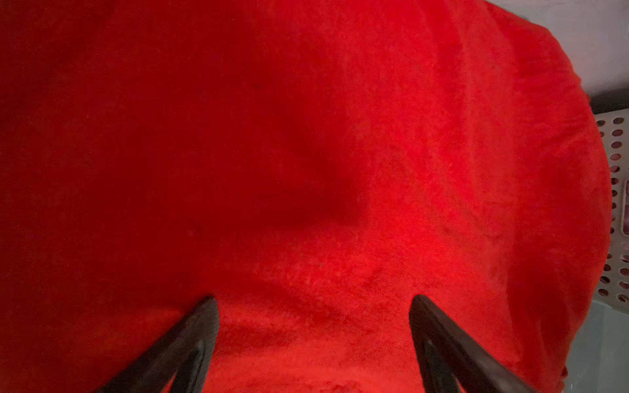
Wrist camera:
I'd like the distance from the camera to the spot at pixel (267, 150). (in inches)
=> 4.0 in.
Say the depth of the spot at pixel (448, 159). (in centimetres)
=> It's about 15.7 cm away.
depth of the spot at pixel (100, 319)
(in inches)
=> Estimated at 3.1 in.
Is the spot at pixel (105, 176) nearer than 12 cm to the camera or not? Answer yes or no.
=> Yes
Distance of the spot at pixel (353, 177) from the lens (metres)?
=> About 0.122 m from the camera.
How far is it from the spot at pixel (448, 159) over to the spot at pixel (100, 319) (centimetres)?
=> It's about 19.8 cm.
